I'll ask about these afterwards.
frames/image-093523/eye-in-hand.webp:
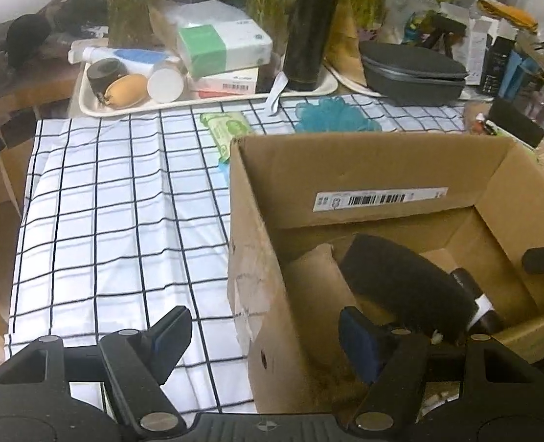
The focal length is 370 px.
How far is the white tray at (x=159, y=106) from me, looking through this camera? I'd estimate 49.3 centimetres.
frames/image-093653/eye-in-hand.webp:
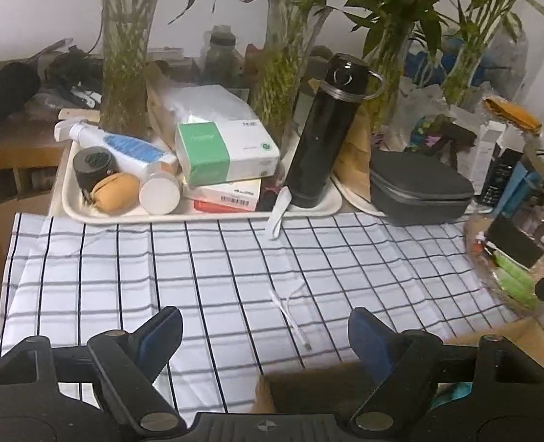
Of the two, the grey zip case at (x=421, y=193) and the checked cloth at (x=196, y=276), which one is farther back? The grey zip case is farther.
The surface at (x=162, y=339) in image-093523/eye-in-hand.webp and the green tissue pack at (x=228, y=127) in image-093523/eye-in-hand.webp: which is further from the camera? The green tissue pack at (x=228, y=127) in image-093523/eye-in-hand.webp is further.
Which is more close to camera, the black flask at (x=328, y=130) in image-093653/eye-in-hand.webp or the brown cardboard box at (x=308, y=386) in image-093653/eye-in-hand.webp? The brown cardboard box is closer.
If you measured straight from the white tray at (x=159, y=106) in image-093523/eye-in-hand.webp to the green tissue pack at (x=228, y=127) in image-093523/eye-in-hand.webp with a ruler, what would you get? Just about 11.9 centimetres.
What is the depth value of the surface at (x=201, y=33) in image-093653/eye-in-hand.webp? Estimated at 94.3 centimetres.
